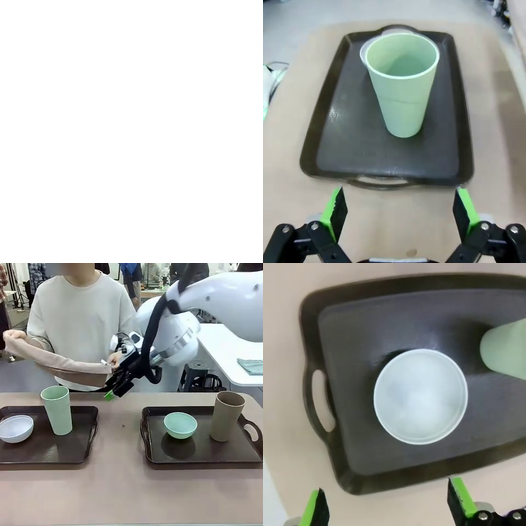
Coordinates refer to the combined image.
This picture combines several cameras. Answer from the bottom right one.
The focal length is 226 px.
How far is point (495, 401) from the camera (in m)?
0.339
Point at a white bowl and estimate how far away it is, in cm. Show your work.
Location: (420, 396)
Edge pixels: (420, 349), (420, 444)
Size in pixels = 444 - 349 = 95 px
Physical size ≈ 12.8 cm
Distance = focal length × physical size / size in pixels = 226 × 12.8 / 95 = 30.5 cm
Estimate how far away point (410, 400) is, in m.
0.302
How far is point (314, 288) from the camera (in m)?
0.260
